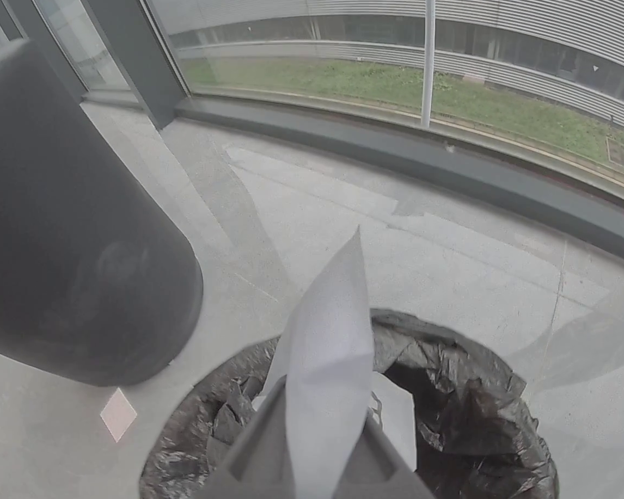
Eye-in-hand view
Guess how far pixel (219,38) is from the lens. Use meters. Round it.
approximately 0.60 meters
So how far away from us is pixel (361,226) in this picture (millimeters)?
approximately 496 millimeters
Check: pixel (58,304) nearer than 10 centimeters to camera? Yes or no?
no
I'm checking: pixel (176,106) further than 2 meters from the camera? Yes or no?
no
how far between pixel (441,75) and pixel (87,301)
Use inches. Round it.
approximately 24 inches
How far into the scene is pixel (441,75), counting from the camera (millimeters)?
approximately 405 millimeters
